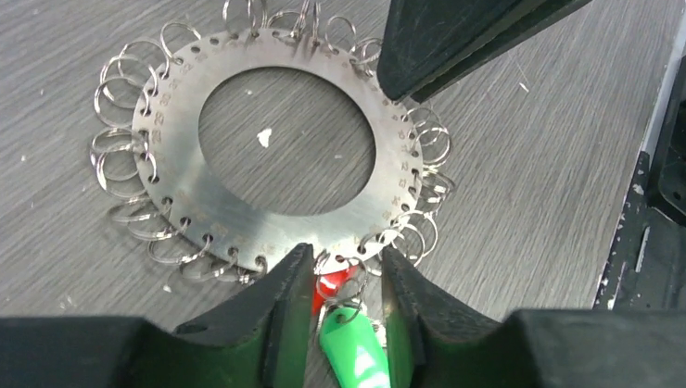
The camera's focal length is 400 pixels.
What is the distance between the green key @ (357, 357) and the surface at (423, 258), measured point to point?
6.0cm
Tell me how far into the scene the surface at (666, 6) sits, measured from the camera.
39.8cm
I'm trying to figure out if the surface at (243, 120) or the green key @ (357, 357) is closer to the camera. Which?
the green key @ (357, 357)
Between the surface at (423, 258) and the surface at (658, 53), which is further from where the shot was taken?
the surface at (658, 53)
What is the Euclidean distance between the surface at (421, 180) and the surface at (647, 14)?
34.1cm
